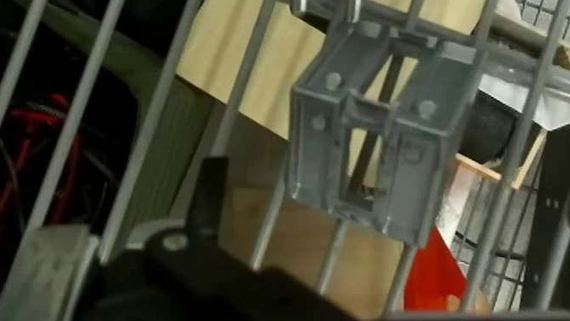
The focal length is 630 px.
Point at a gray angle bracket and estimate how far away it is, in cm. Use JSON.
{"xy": [415, 123], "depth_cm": 16.4}
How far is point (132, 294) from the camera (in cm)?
11.1
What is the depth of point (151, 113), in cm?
17.8
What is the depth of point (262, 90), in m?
0.39
